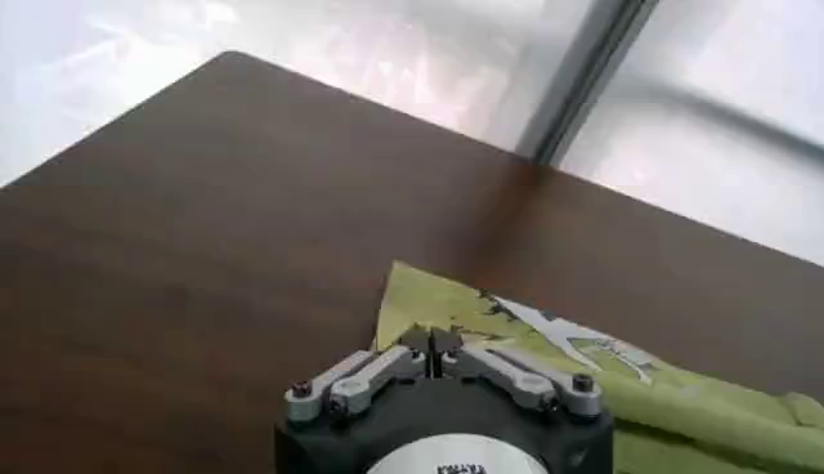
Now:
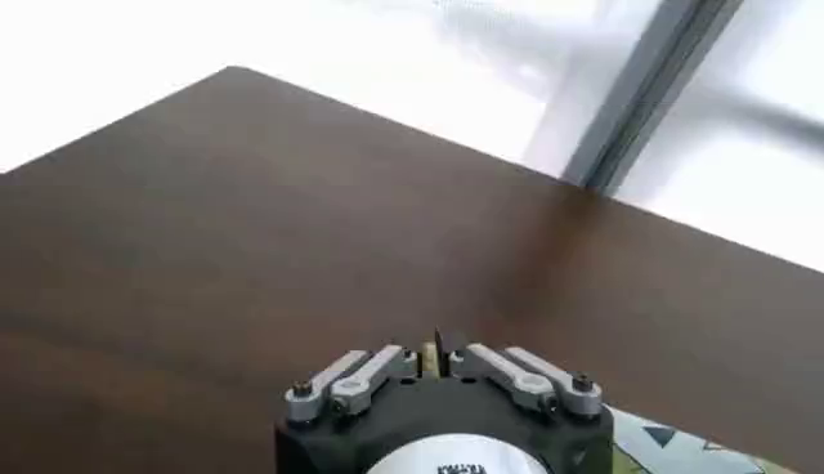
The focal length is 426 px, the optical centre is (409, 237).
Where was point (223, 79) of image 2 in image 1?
[221, 64]
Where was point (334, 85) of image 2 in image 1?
[316, 67]
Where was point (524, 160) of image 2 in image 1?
[484, 137]
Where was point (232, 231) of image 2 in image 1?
[252, 186]
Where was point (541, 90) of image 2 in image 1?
[497, 76]
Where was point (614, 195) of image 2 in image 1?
[559, 167]
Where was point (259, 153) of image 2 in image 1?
[264, 128]
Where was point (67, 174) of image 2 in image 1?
[123, 143]
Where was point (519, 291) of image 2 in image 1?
[467, 234]
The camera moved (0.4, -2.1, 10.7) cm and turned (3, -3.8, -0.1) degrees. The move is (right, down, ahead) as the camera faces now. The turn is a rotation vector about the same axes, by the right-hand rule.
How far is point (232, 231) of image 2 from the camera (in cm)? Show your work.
In image 1: (252, 186)
Lens distortion: small
With the camera's turn undone = (252, 186) rotated by (-3, 3.8, 0.1) degrees = (284, 209)
Disparity in x = 284 - 232 = 52 px
Pixels from centre = 284 - 409 = -125 px
Depth = (focal length * move right - pixels from centre * move ahead) / disparity = (426 * 0.4 - (-125) * 10.7) / 52 = (170.4 - (-1337.5)) / 52 = 1507.9 / 52 = 29.0 cm
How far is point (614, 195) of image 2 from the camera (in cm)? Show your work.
In image 1: (559, 167)
Lens distortion: small
With the camera's turn undone = (559, 167) rotated by (-3, 3.8, 0.1) degrees = (590, 189)
Disparity in x = 590 - 614 = -24 px
Pixels from centre = 590 - 409 = 181 px
Depth = (focal length * move right - pixels from centre * move ahead) / disparity = (426 * 0.4 - 181 * 10.7) / (-24) = (170.4 - 1936.7) / (-24) = -1766.3 / (-24) = 73.6 cm
